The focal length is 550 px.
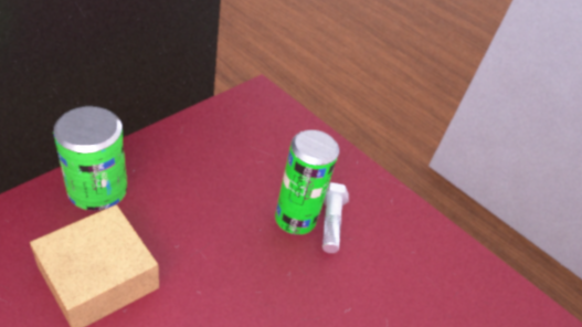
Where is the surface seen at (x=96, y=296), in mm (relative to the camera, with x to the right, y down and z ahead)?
(-195, 133, 525)

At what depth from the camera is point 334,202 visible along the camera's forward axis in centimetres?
69.3

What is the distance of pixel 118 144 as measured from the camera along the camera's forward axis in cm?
60.7

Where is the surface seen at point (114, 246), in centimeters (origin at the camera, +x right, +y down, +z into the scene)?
(-18.9, 8.9, 56.6)

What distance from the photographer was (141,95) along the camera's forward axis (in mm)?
912

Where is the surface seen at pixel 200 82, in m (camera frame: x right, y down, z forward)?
(-0.168, -0.149, 1.002)

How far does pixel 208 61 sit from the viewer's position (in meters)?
0.983

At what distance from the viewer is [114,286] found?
535mm

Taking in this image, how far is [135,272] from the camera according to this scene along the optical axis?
54.9 cm

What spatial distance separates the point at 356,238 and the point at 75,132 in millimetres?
360

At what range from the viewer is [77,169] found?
0.597 meters

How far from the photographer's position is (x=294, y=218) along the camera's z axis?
0.653 meters

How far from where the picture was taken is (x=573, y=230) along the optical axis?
1.791m
